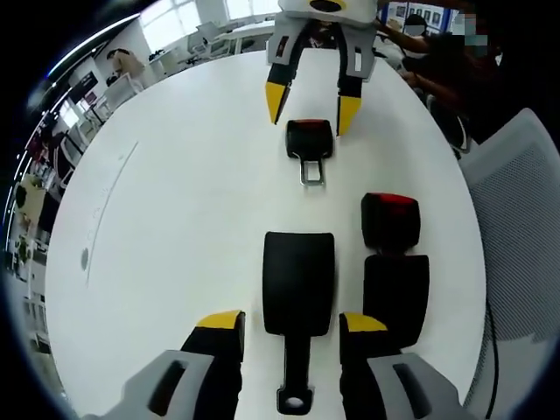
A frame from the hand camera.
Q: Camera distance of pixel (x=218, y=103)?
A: ~25.9 cm.
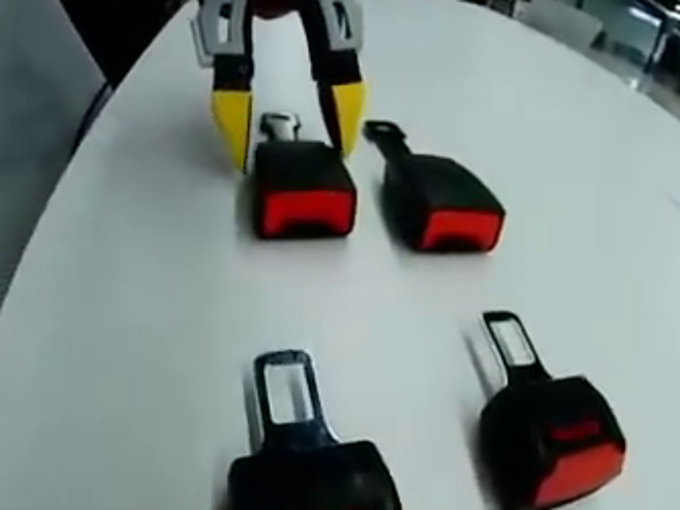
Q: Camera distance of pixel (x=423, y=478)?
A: ~13.9 cm.
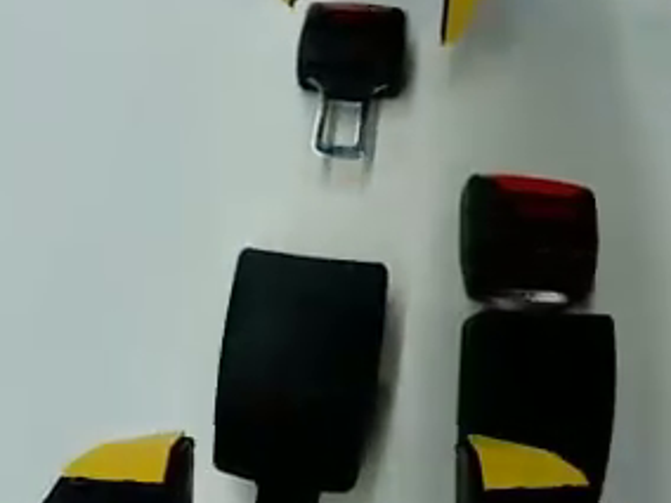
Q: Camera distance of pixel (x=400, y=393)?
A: ~18.0 cm.
